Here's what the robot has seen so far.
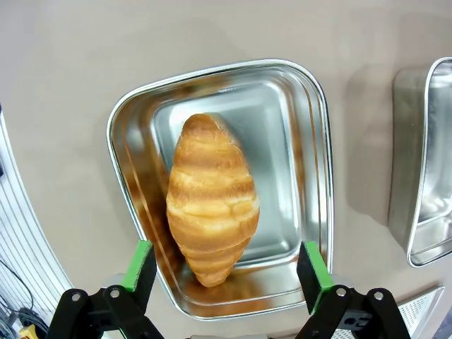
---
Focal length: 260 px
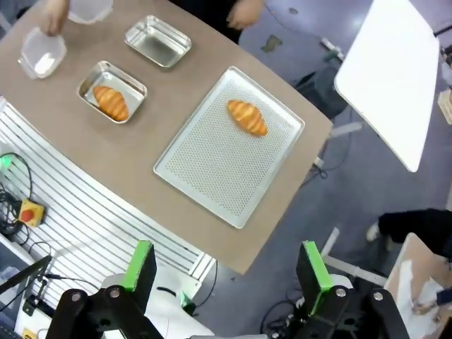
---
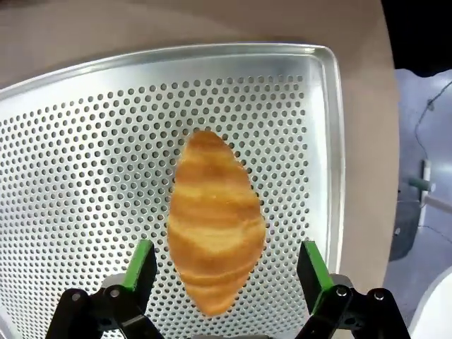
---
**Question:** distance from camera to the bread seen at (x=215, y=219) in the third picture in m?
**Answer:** 0.153 m

